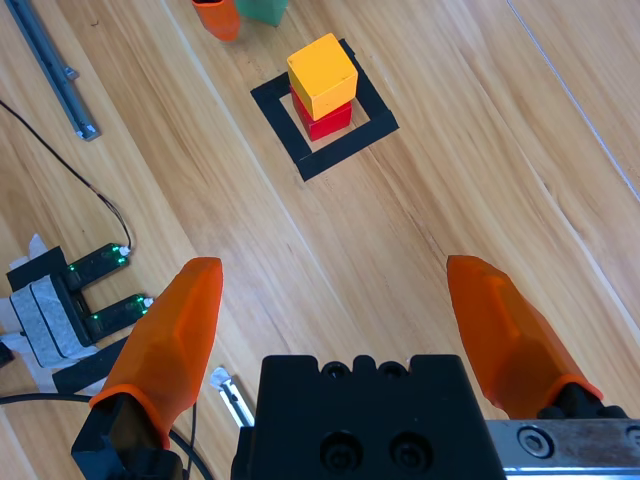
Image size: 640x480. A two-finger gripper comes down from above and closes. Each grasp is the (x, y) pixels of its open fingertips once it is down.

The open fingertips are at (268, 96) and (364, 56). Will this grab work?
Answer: Yes

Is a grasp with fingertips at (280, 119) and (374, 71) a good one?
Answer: Yes

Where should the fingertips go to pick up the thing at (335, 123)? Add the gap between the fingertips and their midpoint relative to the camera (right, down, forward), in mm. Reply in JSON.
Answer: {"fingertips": [[287, 105], [359, 70]], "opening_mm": 66, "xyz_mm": [3, -131, 319]}

